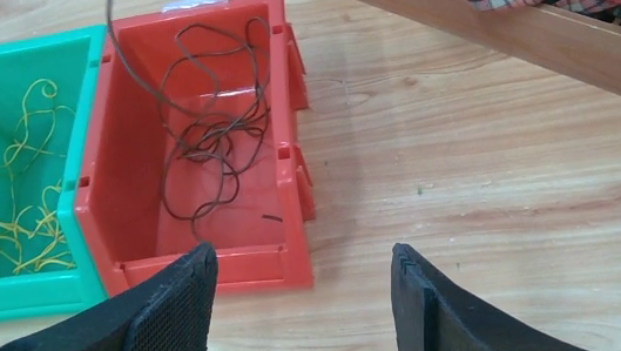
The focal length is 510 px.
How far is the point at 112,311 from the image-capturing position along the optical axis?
0.305 feet

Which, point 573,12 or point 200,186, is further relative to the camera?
point 200,186

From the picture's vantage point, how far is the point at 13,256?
350 millimetres

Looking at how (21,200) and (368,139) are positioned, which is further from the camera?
(21,200)

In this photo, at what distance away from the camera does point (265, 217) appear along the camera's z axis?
333 mm

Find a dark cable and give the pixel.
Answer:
(110, 11)

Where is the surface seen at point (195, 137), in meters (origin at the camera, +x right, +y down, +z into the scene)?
(-0.084, -0.027, 0.374)

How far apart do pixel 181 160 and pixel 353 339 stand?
0.18 metres

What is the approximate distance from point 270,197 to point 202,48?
4.44 inches

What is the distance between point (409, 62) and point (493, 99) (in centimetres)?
6.8

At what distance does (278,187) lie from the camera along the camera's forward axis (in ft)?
0.85

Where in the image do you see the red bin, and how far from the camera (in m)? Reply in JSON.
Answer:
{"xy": [283, 252], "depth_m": 0.273}

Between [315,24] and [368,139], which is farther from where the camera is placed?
[315,24]

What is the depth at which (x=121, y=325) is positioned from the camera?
0.08 meters

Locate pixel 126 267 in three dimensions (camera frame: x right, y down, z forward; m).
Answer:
(-0.104, 0.052, 0.286)

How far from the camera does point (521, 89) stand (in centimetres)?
34.4

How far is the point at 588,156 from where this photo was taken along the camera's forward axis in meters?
0.31

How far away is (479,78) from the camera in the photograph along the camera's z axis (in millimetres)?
356

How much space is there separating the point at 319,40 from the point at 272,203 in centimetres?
14.5
